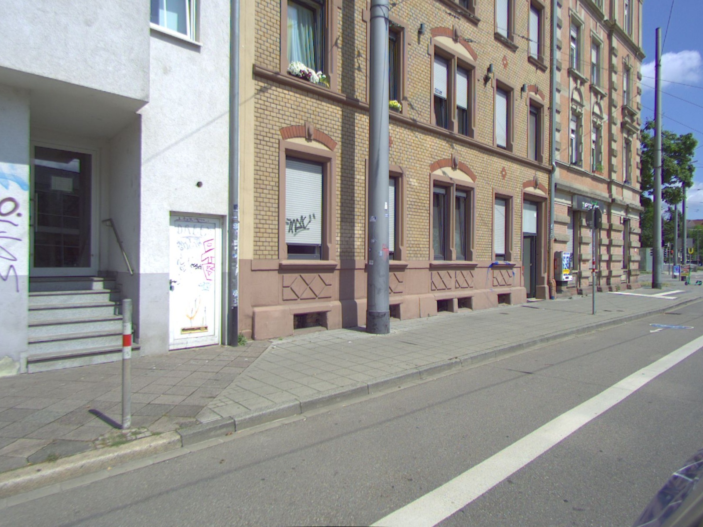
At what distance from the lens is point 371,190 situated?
836 centimetres

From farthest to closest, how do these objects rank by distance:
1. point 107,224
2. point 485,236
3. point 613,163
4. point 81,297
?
point 613,163 → point 485,236 → point 107,224 → point 81,297

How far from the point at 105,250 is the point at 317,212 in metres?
3.90

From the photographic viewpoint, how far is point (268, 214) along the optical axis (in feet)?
25.3

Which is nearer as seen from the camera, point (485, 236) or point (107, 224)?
point (107, 224)

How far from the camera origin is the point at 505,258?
1393 cm

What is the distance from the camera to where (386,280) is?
30.6 ft

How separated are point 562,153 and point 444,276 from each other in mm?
8423

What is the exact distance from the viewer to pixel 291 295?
807cm

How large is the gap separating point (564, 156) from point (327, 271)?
12.2m

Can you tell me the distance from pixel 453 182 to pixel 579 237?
29.7 feet

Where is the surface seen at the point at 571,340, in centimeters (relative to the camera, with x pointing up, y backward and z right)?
(-144, -863, 426)

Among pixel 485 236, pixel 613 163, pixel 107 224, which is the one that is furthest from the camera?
pixel 613 163

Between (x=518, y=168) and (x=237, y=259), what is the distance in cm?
1025

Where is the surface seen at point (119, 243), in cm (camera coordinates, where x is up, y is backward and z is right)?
(30, -689, -372)

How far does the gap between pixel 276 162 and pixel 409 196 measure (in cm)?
373

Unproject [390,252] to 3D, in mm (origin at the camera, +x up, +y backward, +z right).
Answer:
(256, -10420, 933)

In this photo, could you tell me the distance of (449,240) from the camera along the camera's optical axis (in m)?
11.7

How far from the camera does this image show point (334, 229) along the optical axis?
8.77m

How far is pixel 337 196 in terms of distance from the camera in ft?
28.8

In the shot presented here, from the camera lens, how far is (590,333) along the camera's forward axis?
31.0ft

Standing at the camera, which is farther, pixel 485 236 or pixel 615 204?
pixel 615 204

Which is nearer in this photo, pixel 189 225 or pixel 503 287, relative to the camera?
pixel 189 225
